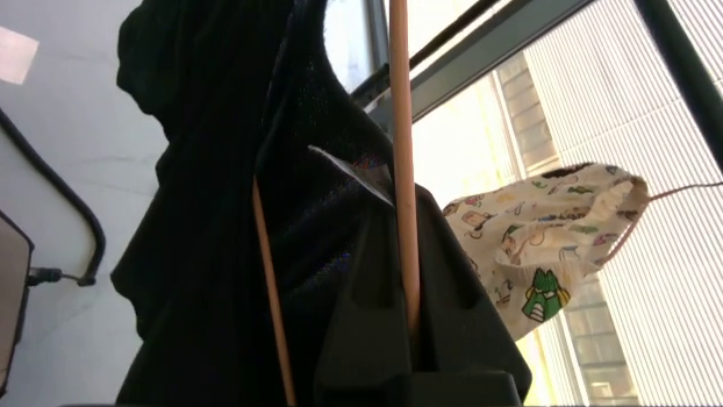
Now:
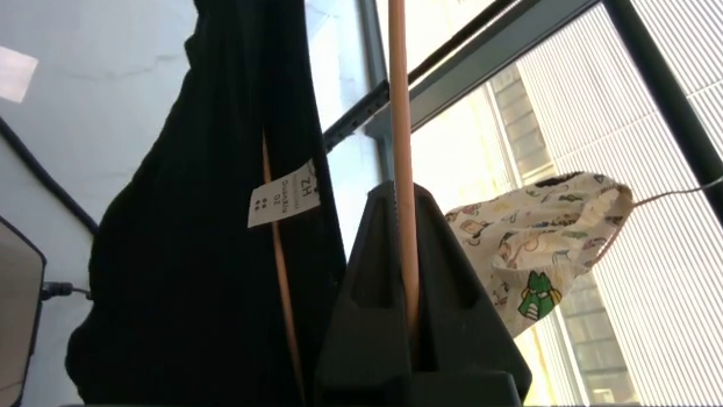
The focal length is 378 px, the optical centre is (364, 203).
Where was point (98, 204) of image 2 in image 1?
[91, 188]
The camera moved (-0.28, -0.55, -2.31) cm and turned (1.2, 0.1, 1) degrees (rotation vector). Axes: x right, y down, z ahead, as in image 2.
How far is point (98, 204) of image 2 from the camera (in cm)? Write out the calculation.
Match in image 1: (91, 188)
Lens distortion: small
With the camera's turn undone = (91, 188) rotated by (-1.2, -0.1, -1) degrees = (90, 201)
Parallax in x = 90 − 98 = -8 px, too small to triangulate
Depth ≈ 87.2 cm
